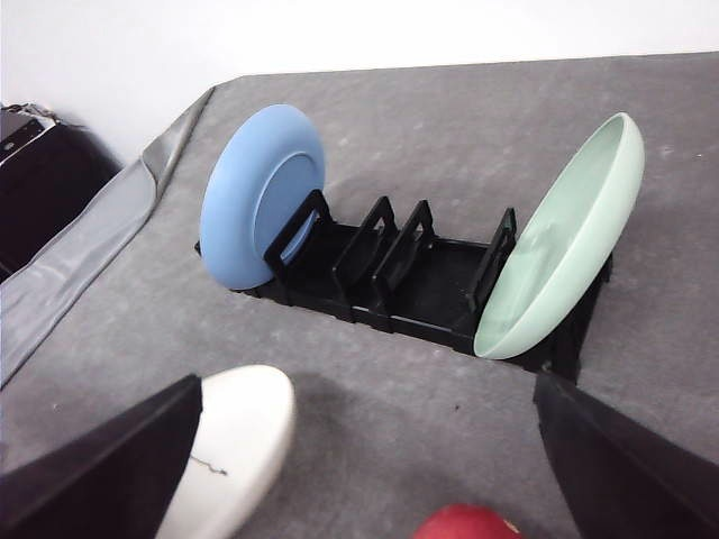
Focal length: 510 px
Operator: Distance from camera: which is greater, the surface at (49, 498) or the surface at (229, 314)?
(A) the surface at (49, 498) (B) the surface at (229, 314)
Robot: B
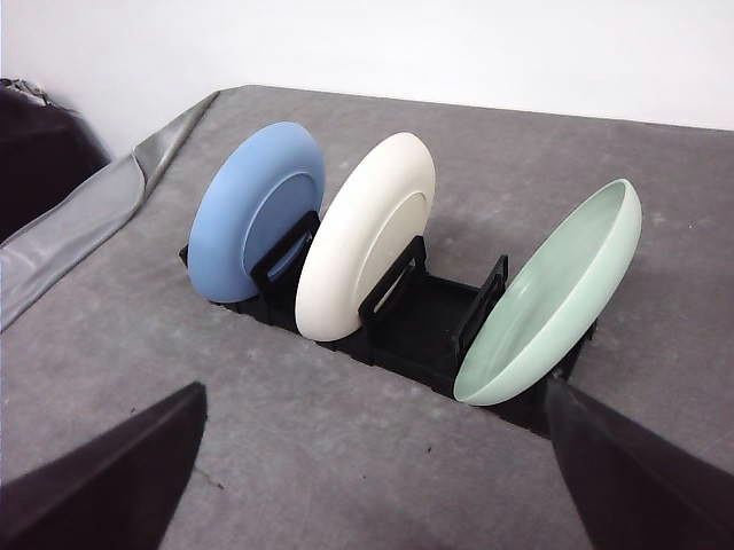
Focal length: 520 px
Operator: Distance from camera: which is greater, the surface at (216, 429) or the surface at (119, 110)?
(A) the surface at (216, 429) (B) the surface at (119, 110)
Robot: B
